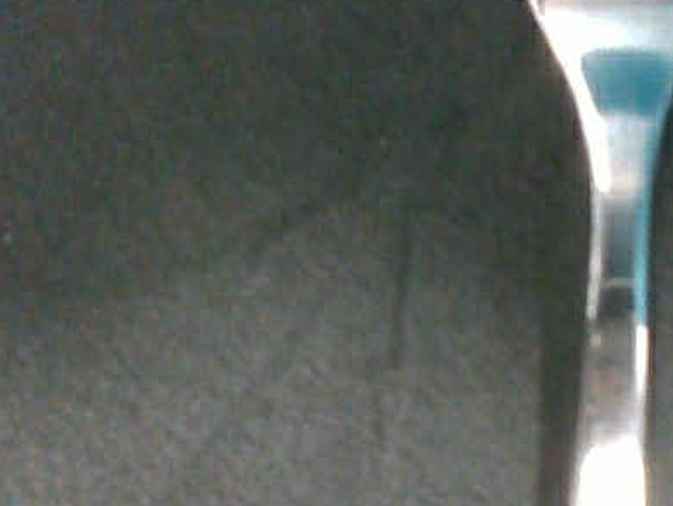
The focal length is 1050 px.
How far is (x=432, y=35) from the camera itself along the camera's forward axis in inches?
5.03

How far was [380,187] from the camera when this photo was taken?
0.418 ft

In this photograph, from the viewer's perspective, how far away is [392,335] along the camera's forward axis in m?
0.126

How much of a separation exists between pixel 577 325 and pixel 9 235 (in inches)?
2.75

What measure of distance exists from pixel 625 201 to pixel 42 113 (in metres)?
0.071

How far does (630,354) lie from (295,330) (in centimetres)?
4.0

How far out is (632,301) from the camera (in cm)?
12.4

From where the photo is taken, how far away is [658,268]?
12.4cm

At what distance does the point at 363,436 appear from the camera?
12.6 centimetres

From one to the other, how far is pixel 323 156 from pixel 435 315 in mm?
24

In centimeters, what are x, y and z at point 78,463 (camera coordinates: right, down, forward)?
(-3.1, 2.6, 12.9)

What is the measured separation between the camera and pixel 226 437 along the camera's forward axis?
0.417ft

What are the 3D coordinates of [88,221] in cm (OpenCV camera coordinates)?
(-3.0, -0.4, 13.0)

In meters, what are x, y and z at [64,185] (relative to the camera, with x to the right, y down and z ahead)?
(-0.033, -0.008, 0.131)

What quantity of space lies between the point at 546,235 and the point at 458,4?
0.030 m

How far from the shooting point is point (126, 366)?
12.9cm

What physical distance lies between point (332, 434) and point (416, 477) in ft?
0.038

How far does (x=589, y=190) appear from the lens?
0.125 meters
